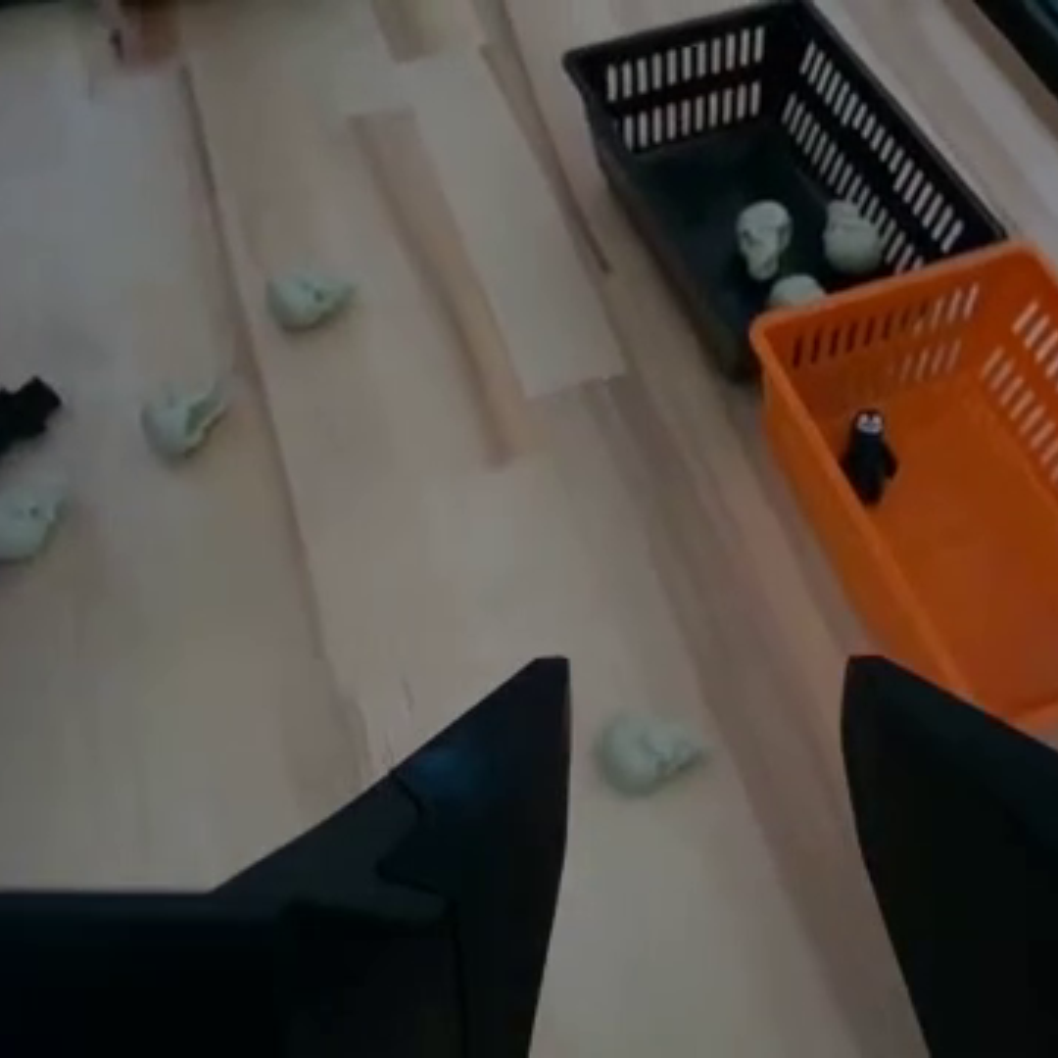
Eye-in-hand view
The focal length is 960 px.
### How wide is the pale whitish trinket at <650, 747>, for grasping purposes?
approx. 28 millimetres

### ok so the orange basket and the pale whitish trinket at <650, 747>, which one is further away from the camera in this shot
the orange basket

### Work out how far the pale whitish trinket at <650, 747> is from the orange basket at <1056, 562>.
approx. 163 millimetres

